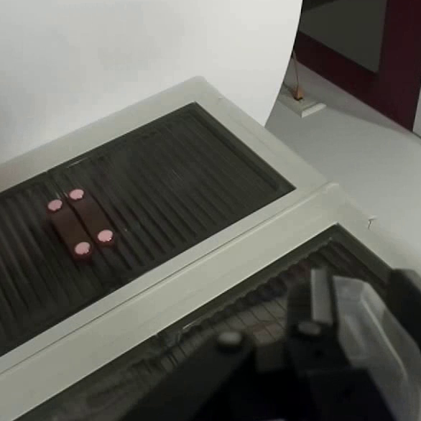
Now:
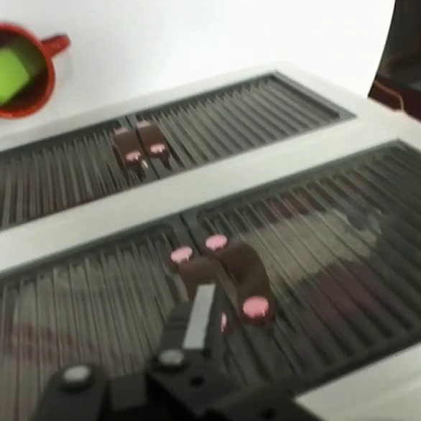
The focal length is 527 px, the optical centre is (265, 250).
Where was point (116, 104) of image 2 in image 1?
[31, 154]
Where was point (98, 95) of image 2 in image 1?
[10, 149]
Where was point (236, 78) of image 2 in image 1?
[156, 114]
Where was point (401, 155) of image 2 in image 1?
[343, 242]
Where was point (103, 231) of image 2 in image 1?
[82, 358]
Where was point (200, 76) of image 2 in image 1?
[117, 112]
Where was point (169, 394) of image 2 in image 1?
on the gripper
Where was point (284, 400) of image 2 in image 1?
on the gripper
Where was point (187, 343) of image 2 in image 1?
on the gripper
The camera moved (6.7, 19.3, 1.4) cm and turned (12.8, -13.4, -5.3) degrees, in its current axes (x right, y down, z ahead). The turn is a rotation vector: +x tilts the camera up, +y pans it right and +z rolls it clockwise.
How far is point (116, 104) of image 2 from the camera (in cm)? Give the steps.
Same point in image 1: (31, 154)
Lens distortion: small
Without the rotation = (31, 154) rotated by (-12.8, 13.4, 5.3) degrees = (174, 262)
Parallax in y = 262 - 104 = 158 px
Pixels from centre = 262 - 250 = 12 px
Depth = (focal length · move down - pixels from centre · move ahead) / parallax = (527 · 19.3 - 12 · 1.4) / 158 = (10171.1 - 16.8) / 158 = 10154.3 / 158 = 64.3 cm
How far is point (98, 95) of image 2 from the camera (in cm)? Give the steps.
Same point in image 1: (10, 149)
Lens distortion: small
Without the rotation = (10, 149) rotated by (-12.8, 13.4, 5.3) degrees = (157, 256)
Parallax in y = 256 - 95 = 161 px
Pixels from centre = 256 - 250 = 6 px
Depth = (focal length · move down - pixels from centre · move ahead) / parallax = (527 · 19.3 - 6 · 1.4) / 161 = (10171.1 - 8.4) / 161 = 10162.7 / 161 = 63.1 cm
